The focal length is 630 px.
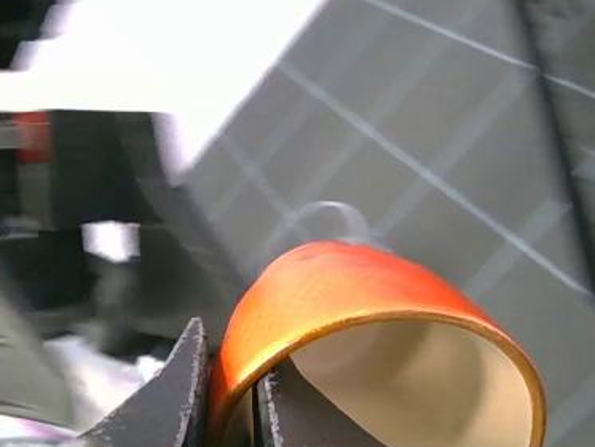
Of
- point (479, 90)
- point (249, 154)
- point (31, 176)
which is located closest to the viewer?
point (31, 176)

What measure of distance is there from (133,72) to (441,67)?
0.362 meters

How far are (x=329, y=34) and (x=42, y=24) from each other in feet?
1.680

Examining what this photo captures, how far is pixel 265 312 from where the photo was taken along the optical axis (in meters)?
0.120

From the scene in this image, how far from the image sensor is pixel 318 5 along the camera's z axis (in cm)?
76.7

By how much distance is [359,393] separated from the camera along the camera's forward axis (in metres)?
0.152

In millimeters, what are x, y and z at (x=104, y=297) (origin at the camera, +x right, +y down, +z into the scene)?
(-86, 33, 271)

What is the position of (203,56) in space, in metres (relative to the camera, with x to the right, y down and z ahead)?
(-0.114, -0.200, 0.757)

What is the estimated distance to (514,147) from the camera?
47.3 cm

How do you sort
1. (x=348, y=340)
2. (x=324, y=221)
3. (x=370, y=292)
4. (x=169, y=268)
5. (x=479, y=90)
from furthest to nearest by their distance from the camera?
(x=324, y=221) → (x=479, y=90) → (x=169, y=268) → (x=348, y=340) → (x=370, y=292)

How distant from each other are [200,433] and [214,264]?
164 millimetres

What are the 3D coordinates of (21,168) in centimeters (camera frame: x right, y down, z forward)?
(-10.9, -2.2, 24.0)

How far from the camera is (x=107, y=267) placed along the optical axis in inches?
10.77

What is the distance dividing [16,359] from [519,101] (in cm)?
42.3

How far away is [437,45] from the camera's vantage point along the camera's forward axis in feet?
1.917

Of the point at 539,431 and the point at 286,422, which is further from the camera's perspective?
the point at 539,431

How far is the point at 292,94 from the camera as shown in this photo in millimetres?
710

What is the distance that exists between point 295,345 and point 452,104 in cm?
46.5

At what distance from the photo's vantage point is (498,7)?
55.4 cm

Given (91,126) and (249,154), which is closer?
(91,126)

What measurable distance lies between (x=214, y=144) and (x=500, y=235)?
0.426 meters

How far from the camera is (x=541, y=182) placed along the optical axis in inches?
17.47

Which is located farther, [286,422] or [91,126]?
[91,126]
